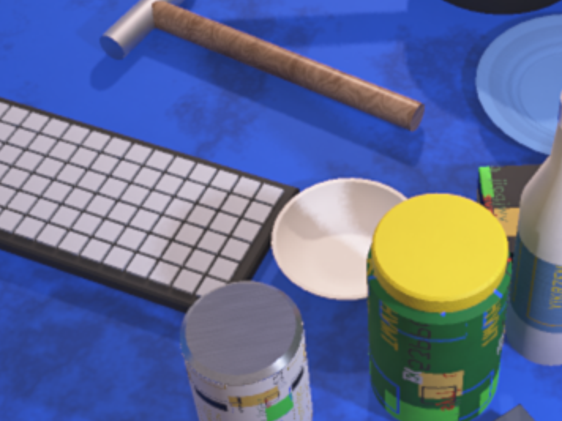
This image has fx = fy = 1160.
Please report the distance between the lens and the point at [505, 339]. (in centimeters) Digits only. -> 81.3
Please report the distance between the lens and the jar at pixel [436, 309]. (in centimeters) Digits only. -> 66.6
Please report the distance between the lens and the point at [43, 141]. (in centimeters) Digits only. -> 94.6
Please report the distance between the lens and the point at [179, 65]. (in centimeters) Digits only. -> 101.6
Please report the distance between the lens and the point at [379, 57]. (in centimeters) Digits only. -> 100.5
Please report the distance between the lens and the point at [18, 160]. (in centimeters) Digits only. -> 93.9
